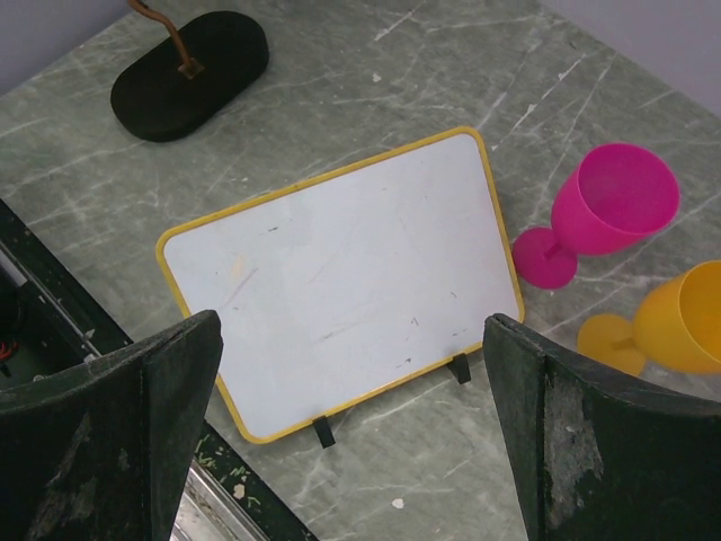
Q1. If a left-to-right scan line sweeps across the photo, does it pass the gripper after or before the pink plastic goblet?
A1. before

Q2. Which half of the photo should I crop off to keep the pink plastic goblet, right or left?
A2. left

